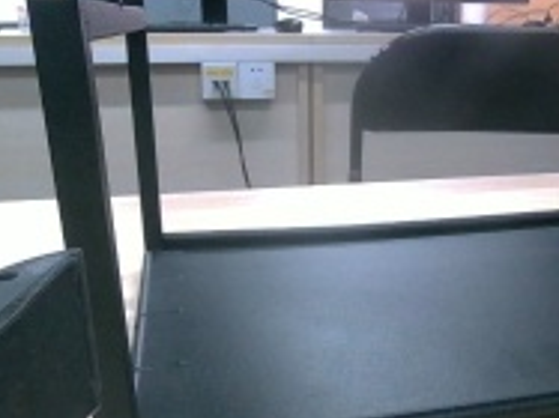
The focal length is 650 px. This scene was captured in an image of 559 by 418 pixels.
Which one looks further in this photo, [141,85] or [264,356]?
[141,85]

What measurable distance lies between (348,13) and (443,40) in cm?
97.1

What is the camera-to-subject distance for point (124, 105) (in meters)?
1.543

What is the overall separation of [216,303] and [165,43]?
4.171 feet

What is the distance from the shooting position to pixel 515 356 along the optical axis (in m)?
0.285

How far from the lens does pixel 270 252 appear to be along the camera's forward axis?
41.8 cm

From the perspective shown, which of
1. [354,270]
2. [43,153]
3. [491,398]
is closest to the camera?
[491,398]

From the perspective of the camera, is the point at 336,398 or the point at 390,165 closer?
the point at 336,398

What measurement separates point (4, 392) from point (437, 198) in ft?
1.684

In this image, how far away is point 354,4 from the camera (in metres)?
1.929

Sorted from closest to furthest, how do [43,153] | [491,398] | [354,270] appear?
[491,398] → [354,270] → [43,153]

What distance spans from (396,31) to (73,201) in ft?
5.321

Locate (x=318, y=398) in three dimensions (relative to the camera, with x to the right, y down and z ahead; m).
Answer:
(0.016, 0.076, 0.256)

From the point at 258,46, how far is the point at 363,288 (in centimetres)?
127.2

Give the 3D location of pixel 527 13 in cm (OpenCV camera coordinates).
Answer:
(85.9, -67.6, 219.9)

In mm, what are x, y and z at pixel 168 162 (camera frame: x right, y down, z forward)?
(-261, -110, 1598)

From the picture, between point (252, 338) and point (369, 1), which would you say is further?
point (369, 1)

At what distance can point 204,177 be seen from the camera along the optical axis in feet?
5.322

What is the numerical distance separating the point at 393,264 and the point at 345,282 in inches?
1.55

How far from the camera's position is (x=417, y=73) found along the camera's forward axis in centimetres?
106.1

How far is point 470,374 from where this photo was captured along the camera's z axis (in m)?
0.270

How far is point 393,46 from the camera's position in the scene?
1.053 metres

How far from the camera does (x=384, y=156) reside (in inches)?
63.78
